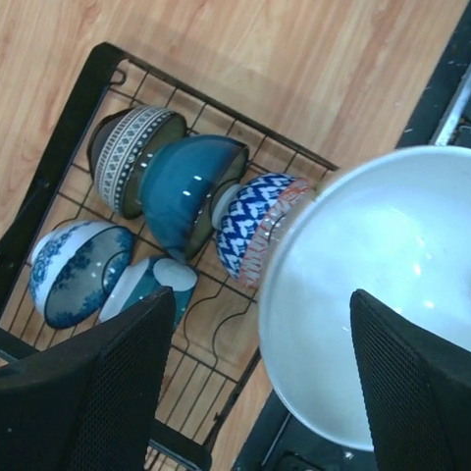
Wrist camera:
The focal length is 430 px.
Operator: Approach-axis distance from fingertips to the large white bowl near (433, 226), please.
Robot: Something like 1.6 in.
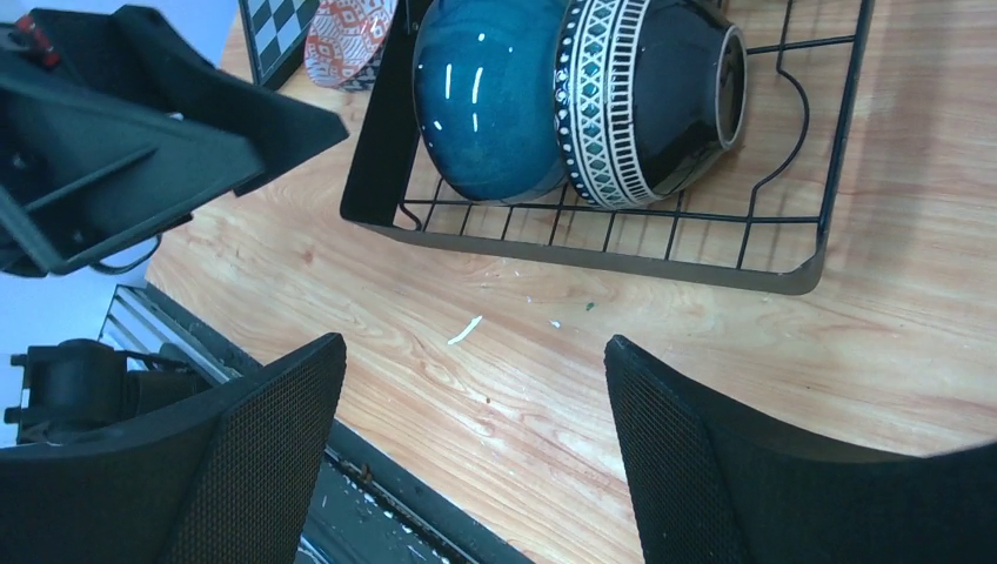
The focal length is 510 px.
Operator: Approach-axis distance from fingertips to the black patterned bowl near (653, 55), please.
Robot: Something like 4.6 in.
